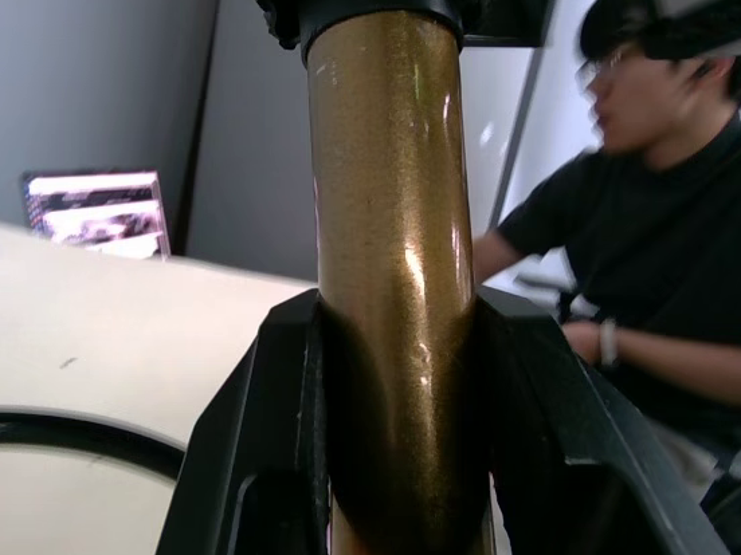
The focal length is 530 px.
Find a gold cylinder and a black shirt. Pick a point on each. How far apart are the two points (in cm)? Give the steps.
Gold cylinder: at (407, 436), depth ≈ 7.5 cm
Black shirt: at (670, 248), depth ≈ 86.1 cm
Difference in the image plane ≈ 53.3 cm
Depth difference = 86.1 - 7.5 = 78.6 cm
Straight-line distance = √(difference in the image plane² + depth difference²) = √(53.3² + 78.6²) = 95.0 cm
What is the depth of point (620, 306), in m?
0.912
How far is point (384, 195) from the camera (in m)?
0.080
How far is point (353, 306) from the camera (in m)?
0.080
